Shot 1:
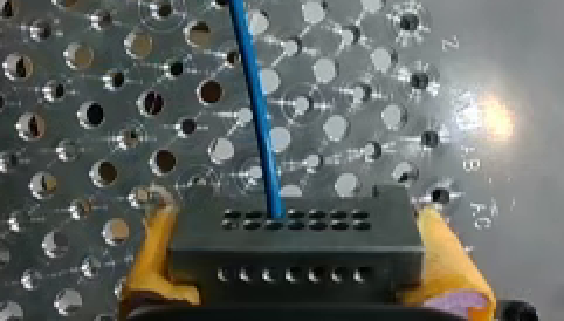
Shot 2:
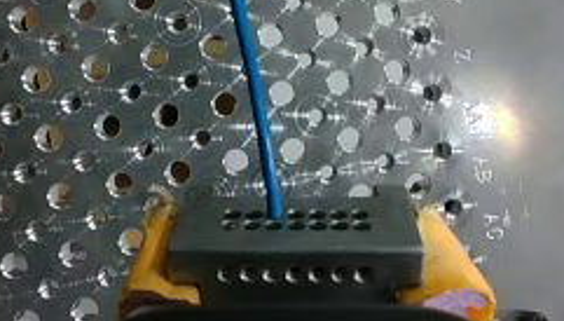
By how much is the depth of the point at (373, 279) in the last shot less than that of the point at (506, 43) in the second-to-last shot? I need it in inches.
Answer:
4.8 inches.
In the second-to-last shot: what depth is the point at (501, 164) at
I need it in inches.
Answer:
9.5 inches.
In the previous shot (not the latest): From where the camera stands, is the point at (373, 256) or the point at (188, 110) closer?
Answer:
The point at (373, 256).
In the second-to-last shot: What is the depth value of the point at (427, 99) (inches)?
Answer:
9.4 inches.
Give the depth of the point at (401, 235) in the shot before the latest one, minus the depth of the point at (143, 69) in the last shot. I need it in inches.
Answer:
-4.7 inches.
